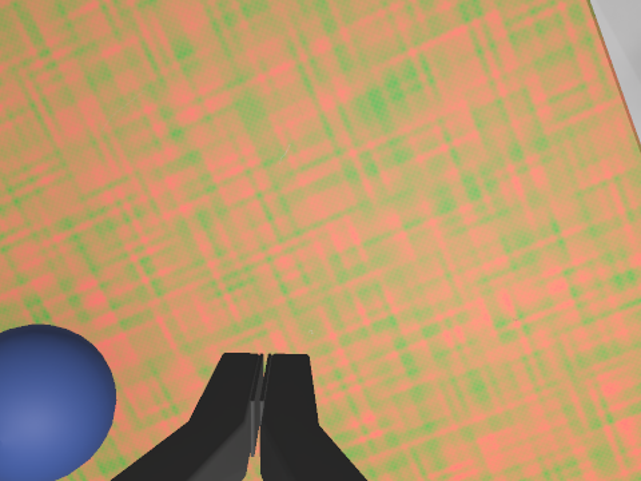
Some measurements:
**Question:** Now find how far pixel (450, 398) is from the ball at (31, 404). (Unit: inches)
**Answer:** 7.2in.

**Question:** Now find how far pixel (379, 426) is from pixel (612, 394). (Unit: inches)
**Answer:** 4.2in.

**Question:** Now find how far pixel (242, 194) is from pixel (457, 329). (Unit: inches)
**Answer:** 4.5in.

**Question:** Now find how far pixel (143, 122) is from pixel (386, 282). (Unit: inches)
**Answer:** 5.0in.

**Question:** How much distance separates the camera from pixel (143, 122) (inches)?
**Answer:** 11.8in.

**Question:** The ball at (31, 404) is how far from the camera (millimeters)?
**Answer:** 265mm.

